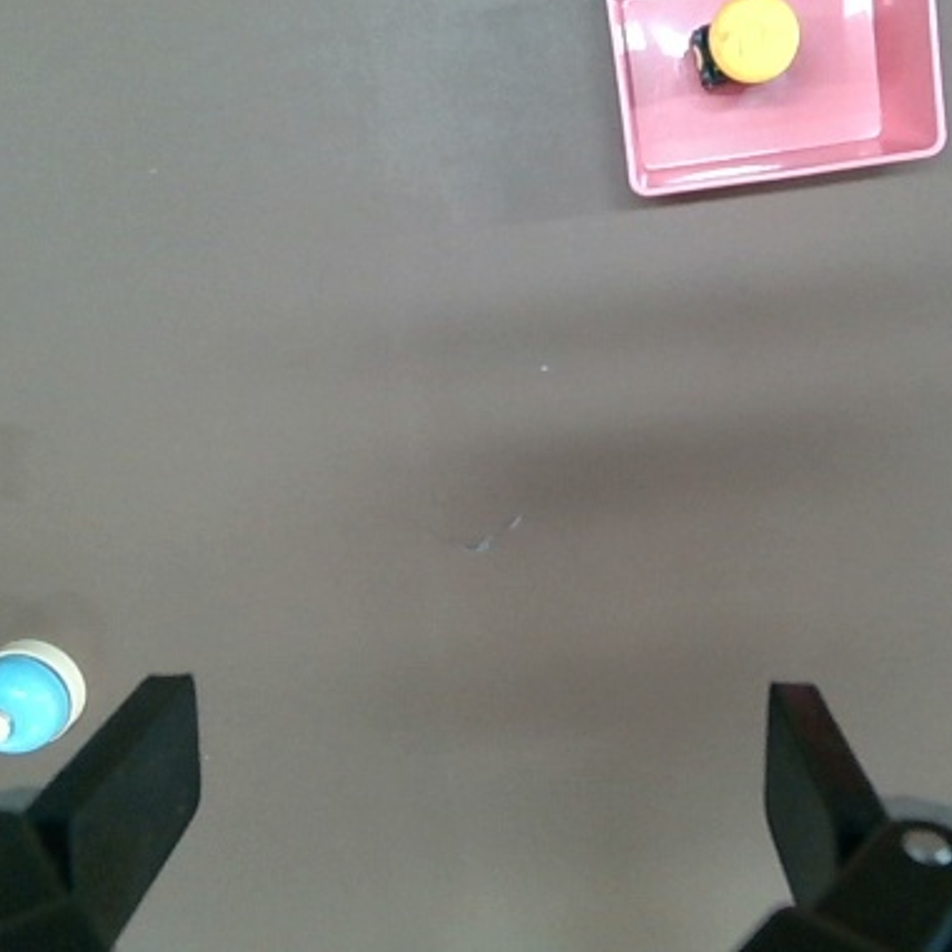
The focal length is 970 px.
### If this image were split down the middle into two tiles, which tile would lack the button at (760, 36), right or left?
left

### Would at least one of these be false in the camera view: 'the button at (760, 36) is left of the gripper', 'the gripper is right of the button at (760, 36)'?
yes

